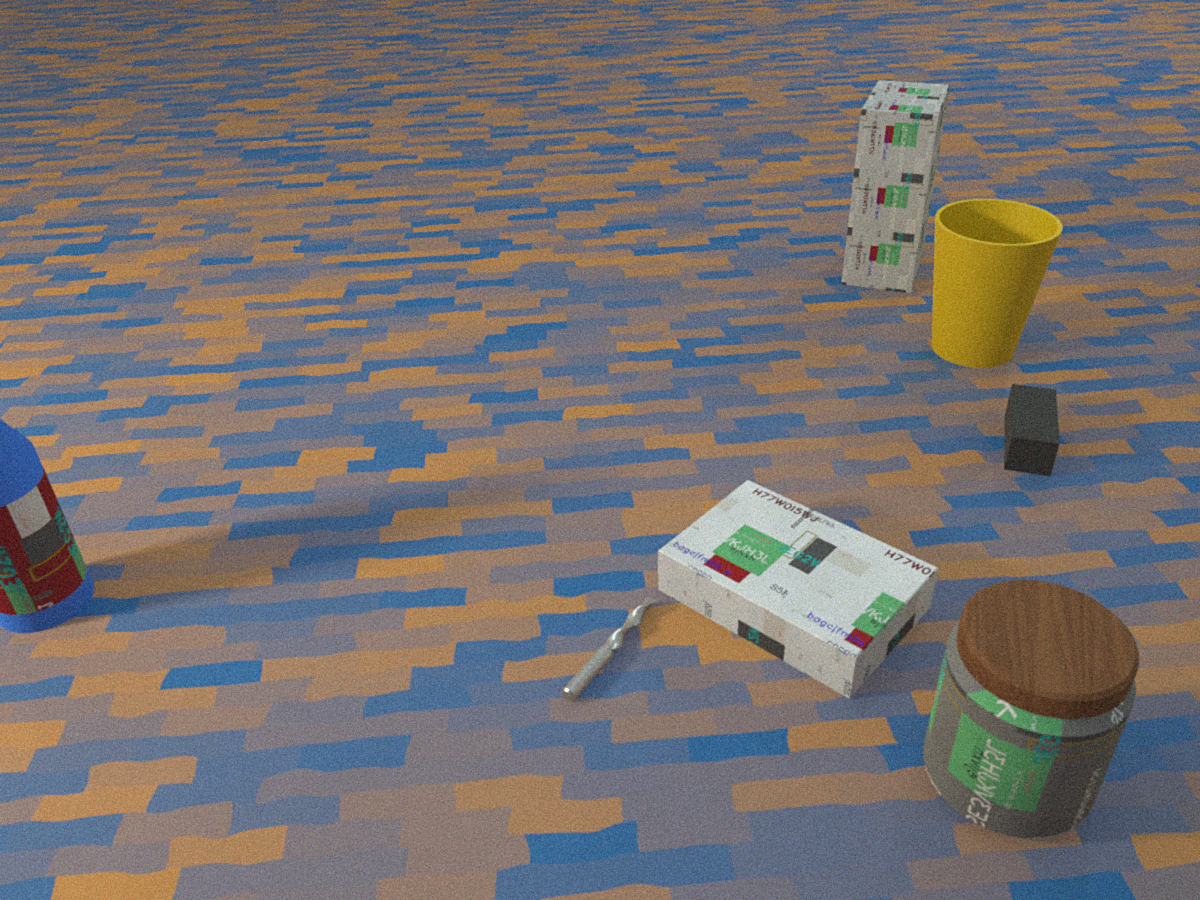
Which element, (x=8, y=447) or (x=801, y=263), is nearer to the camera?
(x=8, y=447)

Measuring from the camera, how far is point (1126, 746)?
19.74 inches

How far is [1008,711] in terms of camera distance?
0.422 m

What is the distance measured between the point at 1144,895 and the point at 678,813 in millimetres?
205

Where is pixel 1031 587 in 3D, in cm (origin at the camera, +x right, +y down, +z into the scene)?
(19.7, 6.3, 45.8)

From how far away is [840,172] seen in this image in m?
1.173

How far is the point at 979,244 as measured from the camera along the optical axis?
73.6 centimetres

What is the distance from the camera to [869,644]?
0.522 metres

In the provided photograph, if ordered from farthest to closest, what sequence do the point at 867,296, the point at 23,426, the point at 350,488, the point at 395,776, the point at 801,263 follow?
the point at 801,263
the point at 867,296
the point at 23,426
the point at 350,488
the point at 395,776

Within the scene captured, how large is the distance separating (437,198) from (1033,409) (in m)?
0.711

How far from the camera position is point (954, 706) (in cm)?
44.7

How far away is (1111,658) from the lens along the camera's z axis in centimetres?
42.2

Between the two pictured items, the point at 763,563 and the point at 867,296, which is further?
the point at 867,296

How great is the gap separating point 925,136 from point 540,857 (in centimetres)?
65.3

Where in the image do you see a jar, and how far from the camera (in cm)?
(1030, 707), 41.5 cm

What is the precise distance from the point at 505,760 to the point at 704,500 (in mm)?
239

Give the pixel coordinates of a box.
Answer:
(798, 584)

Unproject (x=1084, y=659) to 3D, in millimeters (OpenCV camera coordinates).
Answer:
(203, 88, 422)

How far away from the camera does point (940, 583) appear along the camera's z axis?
60.2cm
